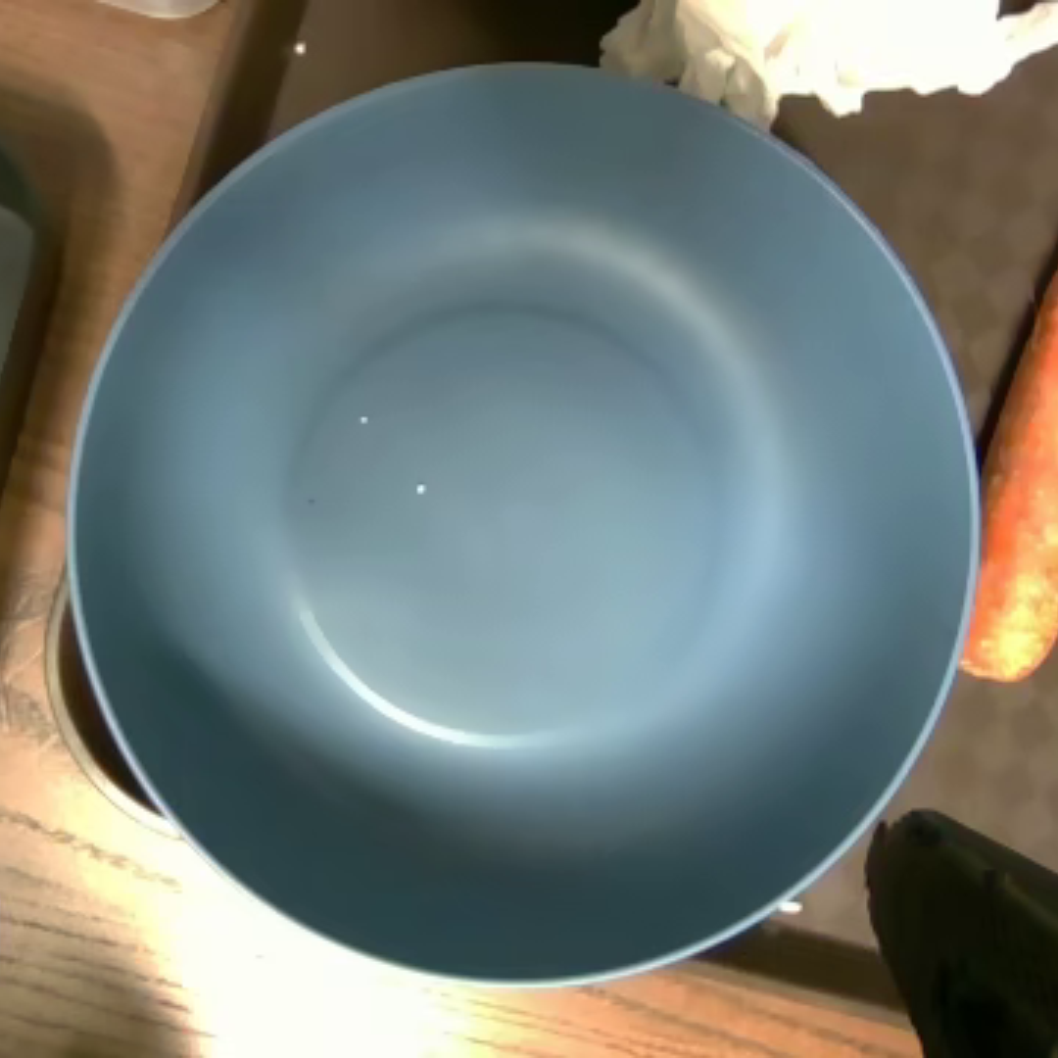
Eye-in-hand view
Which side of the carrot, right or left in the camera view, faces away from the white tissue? Right
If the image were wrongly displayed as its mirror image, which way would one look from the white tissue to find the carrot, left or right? Left
